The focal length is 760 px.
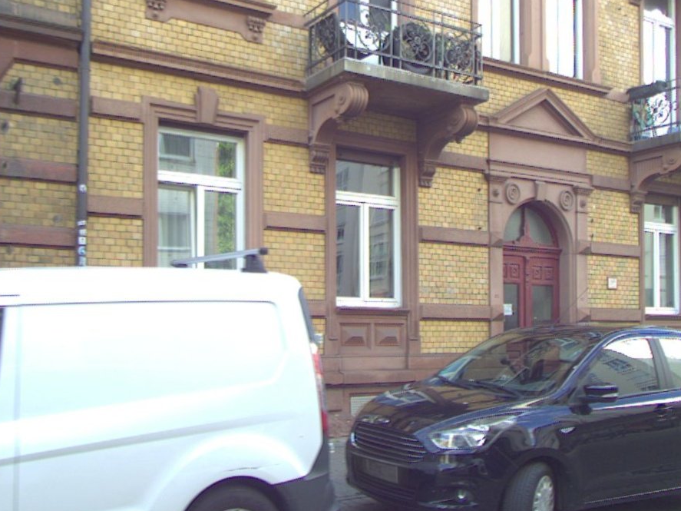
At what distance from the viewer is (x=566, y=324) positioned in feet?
41.6

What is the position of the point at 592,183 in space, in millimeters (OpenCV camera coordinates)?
(4182, -1148, 13178)

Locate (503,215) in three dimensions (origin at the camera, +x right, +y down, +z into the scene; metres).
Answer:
(2.48, -0.58, 11.99)

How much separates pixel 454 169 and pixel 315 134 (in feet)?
8.27

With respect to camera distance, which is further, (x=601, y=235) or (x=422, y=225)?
(x=601, y=235)

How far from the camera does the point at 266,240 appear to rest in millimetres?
9507

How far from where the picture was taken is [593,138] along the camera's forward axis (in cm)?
1308

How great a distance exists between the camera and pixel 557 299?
1284 cm

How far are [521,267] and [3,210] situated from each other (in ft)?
26.3

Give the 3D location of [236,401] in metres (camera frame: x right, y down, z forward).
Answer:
(-0.56, 0.75, 3.97)

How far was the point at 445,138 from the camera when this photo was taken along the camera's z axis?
1057 centimetres

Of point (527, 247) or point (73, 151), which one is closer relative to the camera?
point (73, 151)

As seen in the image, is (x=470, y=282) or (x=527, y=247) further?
(x=527, y=247)

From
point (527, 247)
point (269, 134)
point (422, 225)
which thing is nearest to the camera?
point (269, 134)

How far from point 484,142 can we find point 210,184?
4564mm

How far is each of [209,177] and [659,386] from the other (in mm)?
5592

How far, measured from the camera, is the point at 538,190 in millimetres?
12387

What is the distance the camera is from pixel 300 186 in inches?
388

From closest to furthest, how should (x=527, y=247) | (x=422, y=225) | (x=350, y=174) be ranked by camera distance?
(x=422, y=225) → (x=527, y=247) → (x=350, y=174)

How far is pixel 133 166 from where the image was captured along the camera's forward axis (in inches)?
339

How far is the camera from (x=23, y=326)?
3.48 metres

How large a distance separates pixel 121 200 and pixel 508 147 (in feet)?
20.8

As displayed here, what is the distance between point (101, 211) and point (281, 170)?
246cm
